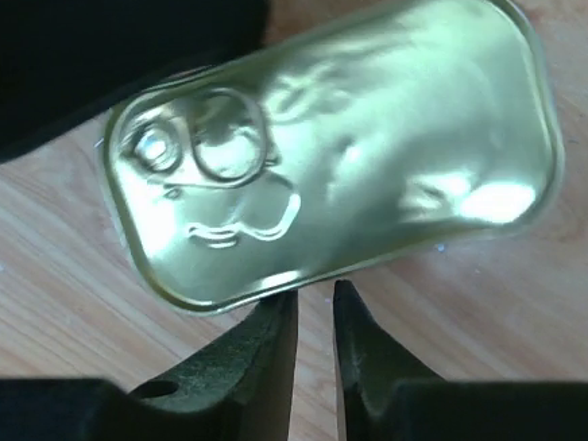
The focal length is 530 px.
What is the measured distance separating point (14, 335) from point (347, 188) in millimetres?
145

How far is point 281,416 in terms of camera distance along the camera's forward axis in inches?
4.91

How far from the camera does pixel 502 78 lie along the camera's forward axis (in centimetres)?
10.6

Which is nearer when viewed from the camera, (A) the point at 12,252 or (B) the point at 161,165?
(B) the point at 161,165

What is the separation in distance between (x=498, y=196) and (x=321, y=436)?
4.46 inches

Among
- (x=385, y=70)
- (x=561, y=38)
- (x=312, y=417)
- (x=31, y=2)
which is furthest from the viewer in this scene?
(x=312, y=417)

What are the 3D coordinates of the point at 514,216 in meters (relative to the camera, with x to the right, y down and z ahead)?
(0.048, -0.001, 0.110)

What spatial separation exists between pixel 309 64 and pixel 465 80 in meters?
0.033

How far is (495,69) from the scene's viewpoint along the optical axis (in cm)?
10.6

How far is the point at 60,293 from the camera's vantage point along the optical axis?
0.188 m

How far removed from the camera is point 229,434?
0.230ft

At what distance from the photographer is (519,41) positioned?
0.345ft

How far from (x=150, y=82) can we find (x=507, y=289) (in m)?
0.124

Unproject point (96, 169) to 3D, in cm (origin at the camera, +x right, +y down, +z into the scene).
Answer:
(-6.5, -1.7, 17.8)

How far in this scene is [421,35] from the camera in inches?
4.22

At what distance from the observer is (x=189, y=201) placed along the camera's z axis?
120mm

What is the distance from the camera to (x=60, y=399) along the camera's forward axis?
3.6cm

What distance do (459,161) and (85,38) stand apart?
7.4 cm

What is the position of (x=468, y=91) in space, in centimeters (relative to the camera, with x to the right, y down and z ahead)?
(3.7, -2.7, 10.7)

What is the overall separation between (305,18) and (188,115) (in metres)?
0.064

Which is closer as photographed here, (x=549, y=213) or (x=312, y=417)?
(x=549, y=213)

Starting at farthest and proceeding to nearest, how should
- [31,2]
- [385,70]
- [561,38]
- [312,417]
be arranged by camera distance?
[312,417] > [561,38] > [385,70] > [31,2]
